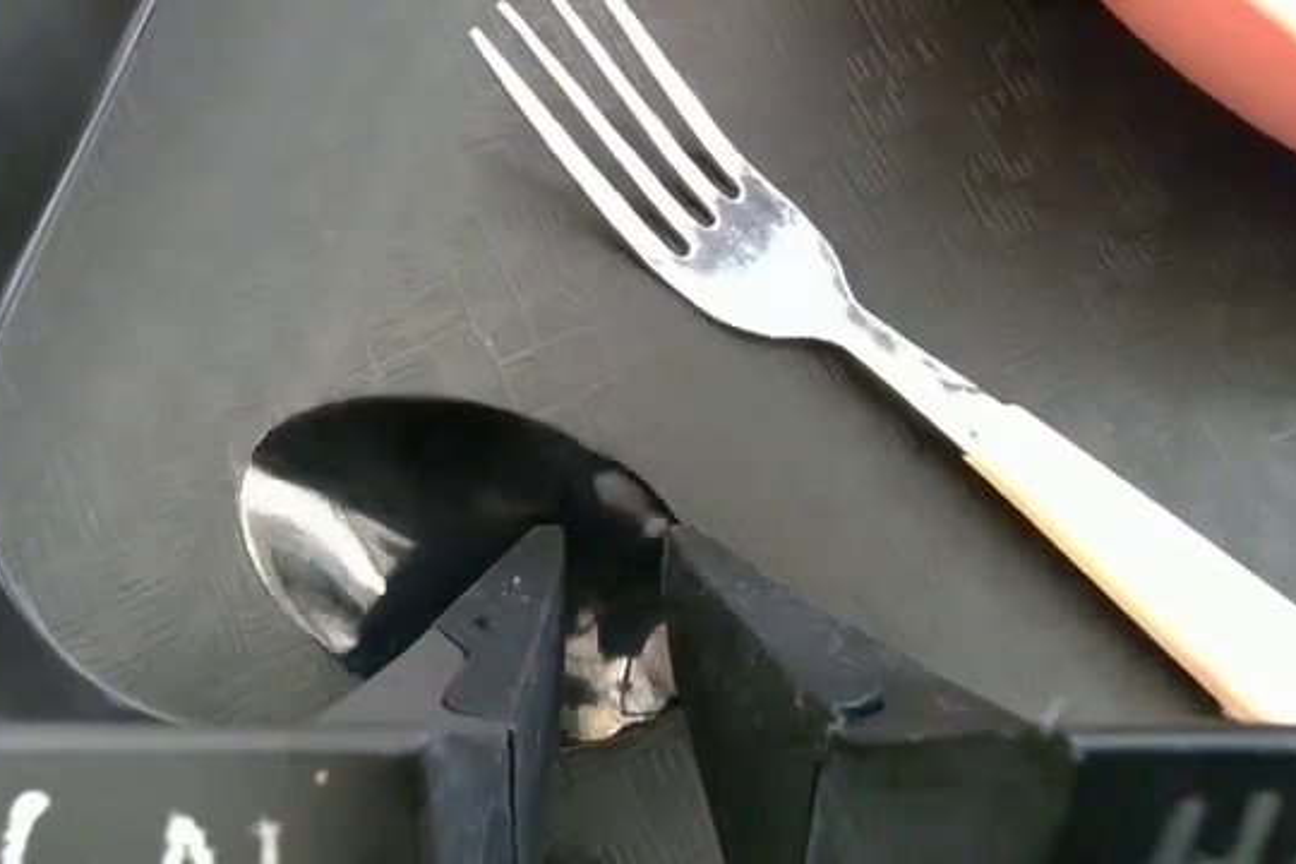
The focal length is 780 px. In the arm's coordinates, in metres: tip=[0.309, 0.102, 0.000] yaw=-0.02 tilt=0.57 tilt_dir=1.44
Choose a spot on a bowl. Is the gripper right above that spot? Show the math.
Bowl: pixel (1249, 54)
Where the gripper would land: (617, 576)
Gap right in the image ≈ 0.081 m
Gap up in the image ≈ 0.067 m
Image right, in the arm's axes = (cos(yaw), sin(yaw)) = (cos(-0.02), sin(-0.02)) = (1.000, -0.020)
Image up, in the arm's axes = (-sin(yaw), cos(yaw)) = (0.020, 1.000)
Move = gap right × image right + gap up × image up = 0.081 × (1.000, -0.020) + 0.067 × (0.020, 1.000) = (0.082, 0.065) m
Target = tip + move = (0.309, 0.102) + (0.082, 0.065) = (0.391, 0.167) m
Distance to move = √(0.082² + 0.065²) = 0.105 m
Lined up (within 0.02 m)? 0.105 ≥ 0.02, so no
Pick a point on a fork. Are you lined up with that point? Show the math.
Fork: pixel (778, 253)
Where the gripper would land: (617, 576)
Gap right in the image ≈ 0.026 m
Gap up in the image ≈ 0.051 m
Image right, in the arm's axes = (cos(yaw), sin(yaw)) = (cos(-0.02), sin(-0.02)) = (1.000, -0.020)
Image up, in the arm's axes = (-sin(yaw), cos(yaw)) = (0.020, 1.000)
Move = gap right × image right + gap up × image up = 0.026 × (1.000, -0.020) + 0.051 × (0.020, 1.000) = (0.027, 0.050) m
Target = tip + move = (0.309, 0.102) + (0.027, 0.050) = (0.336, 0.152) m
Distance to move = √(0.027² + 0.050²) = 0.057 m
Lined up (within 0.02 m)? 0.057 ≥ 0.02, so no
